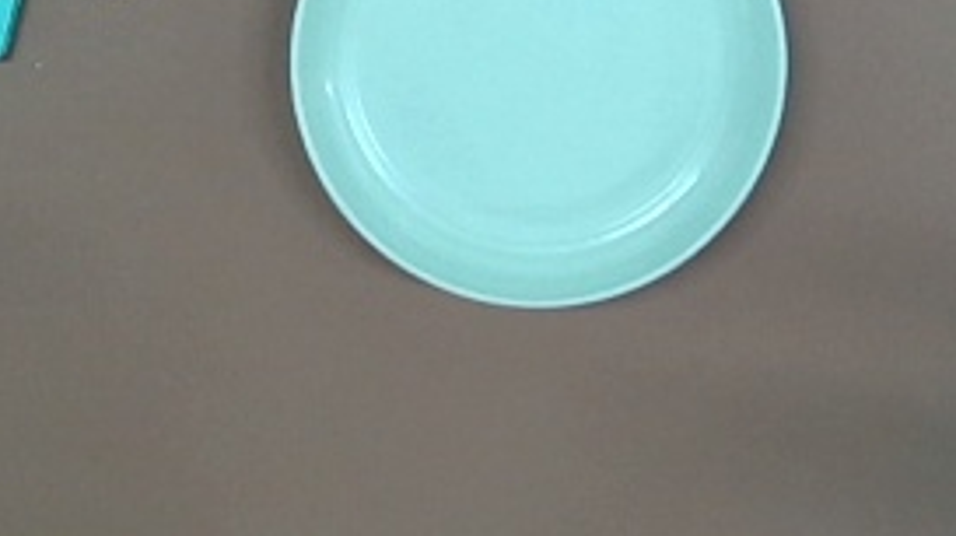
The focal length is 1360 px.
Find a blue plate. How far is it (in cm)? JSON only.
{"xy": [541, 22], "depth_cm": 55.9}
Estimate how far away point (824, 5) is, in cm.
56.3
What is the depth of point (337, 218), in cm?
58.2
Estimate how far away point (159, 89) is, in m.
0.57
